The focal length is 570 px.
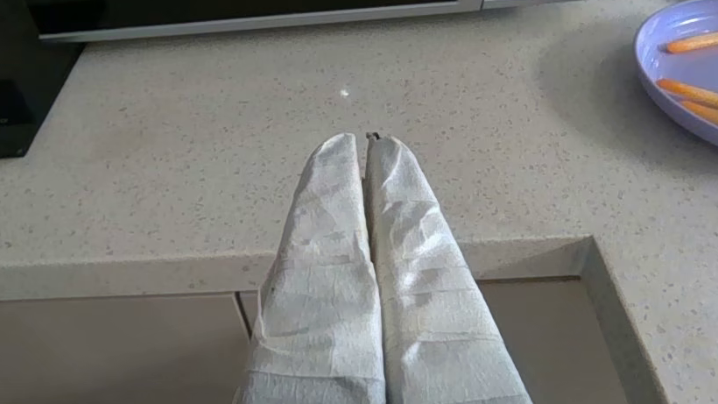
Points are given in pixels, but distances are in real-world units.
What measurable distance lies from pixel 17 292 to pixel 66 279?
0.132 feet

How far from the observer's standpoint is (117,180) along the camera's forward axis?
386mm

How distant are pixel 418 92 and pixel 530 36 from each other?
4.47 inches

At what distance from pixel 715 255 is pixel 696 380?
3.09 inches

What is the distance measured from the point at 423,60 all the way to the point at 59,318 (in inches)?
13.21

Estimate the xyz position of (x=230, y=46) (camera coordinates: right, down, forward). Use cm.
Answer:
(-11.5, -13.8, 49.1)

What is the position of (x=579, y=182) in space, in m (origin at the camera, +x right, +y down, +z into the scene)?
(0.136, -0.012, 0.364)

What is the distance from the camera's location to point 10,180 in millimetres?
387

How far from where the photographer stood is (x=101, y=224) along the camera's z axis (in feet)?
1.177

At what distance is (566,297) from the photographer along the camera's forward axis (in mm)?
349

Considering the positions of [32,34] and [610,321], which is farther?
[32,34]

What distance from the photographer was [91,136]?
0.418 metres

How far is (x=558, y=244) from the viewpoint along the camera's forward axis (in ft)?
1.112

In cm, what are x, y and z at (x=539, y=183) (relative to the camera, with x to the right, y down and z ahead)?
(11.2, -1.2, 36.4)

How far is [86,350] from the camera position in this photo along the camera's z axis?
41.3 cm

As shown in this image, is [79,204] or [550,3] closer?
[79,204]

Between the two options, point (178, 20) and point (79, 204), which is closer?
point (79, 204)

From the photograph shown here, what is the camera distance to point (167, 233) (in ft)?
1.157

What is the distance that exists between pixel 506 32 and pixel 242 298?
302 millimetres

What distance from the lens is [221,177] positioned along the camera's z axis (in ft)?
1.257

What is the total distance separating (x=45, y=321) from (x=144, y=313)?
0.246 feet
